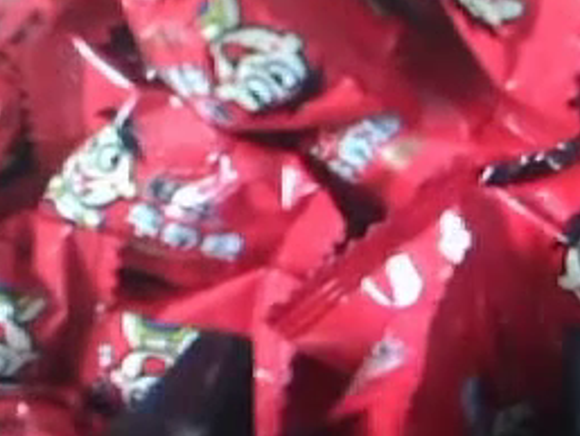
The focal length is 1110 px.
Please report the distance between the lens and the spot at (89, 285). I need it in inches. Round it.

about 5 inches

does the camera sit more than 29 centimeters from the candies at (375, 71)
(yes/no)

no

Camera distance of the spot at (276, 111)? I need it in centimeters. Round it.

about 12 centimeters

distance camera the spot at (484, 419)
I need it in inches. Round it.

about 5 inches

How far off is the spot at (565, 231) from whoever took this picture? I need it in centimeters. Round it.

about 12 centimeters

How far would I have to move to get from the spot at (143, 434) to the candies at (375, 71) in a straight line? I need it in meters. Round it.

about 0.04 meters

